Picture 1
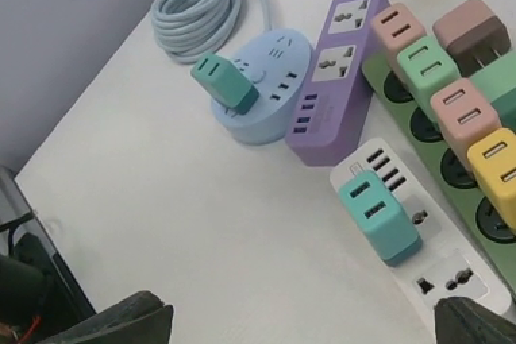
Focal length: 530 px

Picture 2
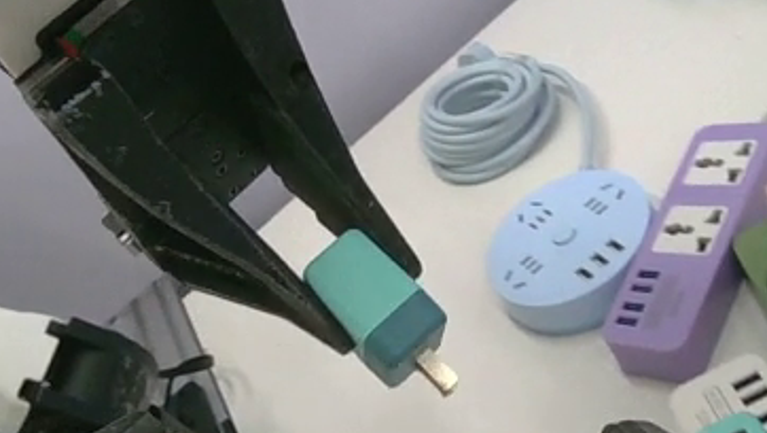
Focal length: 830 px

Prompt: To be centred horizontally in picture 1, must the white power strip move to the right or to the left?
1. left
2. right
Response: 1

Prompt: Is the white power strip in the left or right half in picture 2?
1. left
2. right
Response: 2

